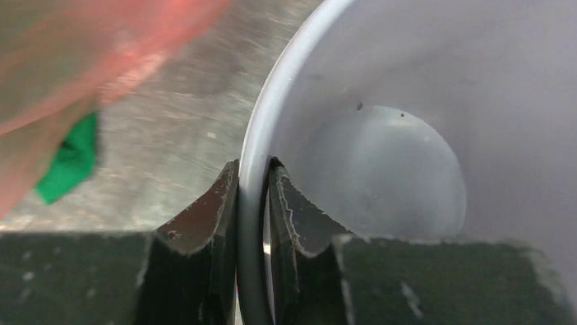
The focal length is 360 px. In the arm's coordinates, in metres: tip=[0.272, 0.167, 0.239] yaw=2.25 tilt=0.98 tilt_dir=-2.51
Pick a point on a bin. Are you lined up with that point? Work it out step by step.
Bin: at (486, 53)
Spot straight below the gripper: (242, 163)
Gap right in the image: about 0.127 m
Gap up in the image: about 0.060 m
Image right, in the arm's axes = (cos(yaw), sin(yaw)) = (cos(2.25), sin(2.25)) = (-0.628, 0.778)
Image up, in the arm's axes = (-sin(yaw), cos(yaw)) = (-0.778, -0.628)
Move = gap right * image right + gap up * image up = 0.127 * (-0.628, 0.778) + 0.060 * (-0.778, -0.628) = (-0.126, 0.061) m
Goal = tip + move = (0.272, 0.167) + (-0.126, 0.061) = (0.146, 0.228) m
Distance to move = sqrt((-0.126)^2 + 0.061^2) = 0.140 m
Lined up (within 0.02 m)? 0.140 >= 0.02, so no
